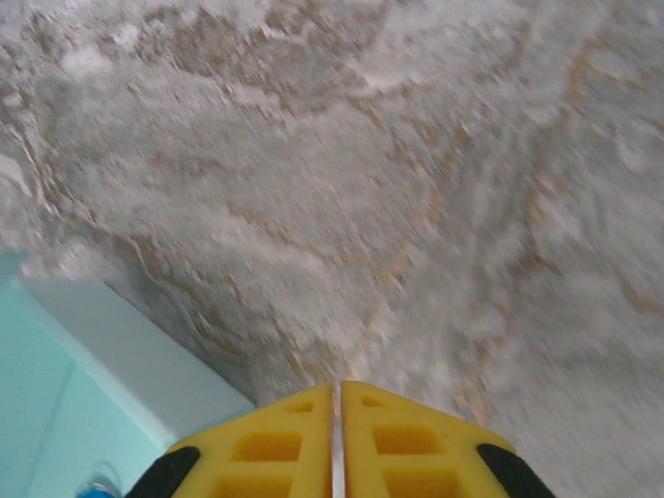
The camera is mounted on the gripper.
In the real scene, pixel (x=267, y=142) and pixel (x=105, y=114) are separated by 10 centimetres, point to point.
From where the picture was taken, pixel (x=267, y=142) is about 16 centimetres away.
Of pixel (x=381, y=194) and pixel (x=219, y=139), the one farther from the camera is pixel (x=219, y=139).
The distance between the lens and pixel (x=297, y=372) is 15 centimetres.
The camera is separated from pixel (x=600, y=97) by 11 centimetres.
